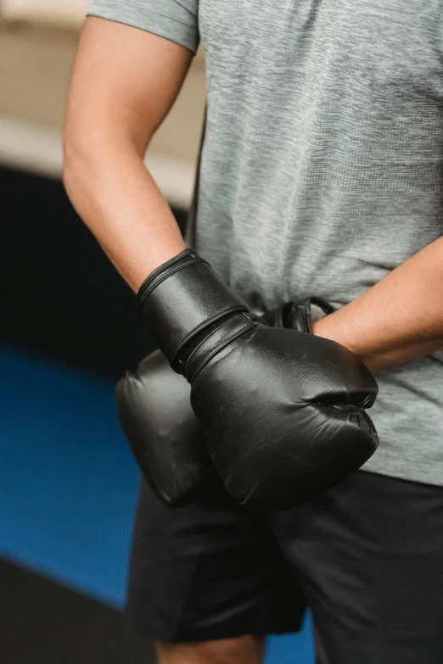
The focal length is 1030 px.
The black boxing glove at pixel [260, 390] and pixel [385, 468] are 7.8 in apart.
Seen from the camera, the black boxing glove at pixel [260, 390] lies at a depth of 41.4 in.
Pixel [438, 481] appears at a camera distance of 44.9 in.
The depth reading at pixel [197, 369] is 42.4 in.
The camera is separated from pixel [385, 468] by 45.4 in.
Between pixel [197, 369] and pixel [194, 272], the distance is 4.2 in.
